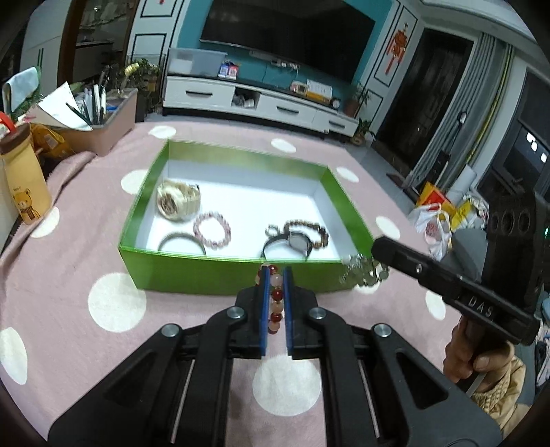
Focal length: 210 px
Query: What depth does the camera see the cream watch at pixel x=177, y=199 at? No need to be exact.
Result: 24 cm
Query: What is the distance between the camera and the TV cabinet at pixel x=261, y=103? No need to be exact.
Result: 171 cm
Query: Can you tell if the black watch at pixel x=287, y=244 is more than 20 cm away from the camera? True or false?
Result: True
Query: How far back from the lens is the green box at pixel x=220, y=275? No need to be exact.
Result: 18 cm
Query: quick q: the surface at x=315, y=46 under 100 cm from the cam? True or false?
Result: False
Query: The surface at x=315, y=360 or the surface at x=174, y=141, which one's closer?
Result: The surface at x=315, y=360
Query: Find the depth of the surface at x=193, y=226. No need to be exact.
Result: 26 cm
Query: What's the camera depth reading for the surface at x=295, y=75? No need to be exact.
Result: 183 cm
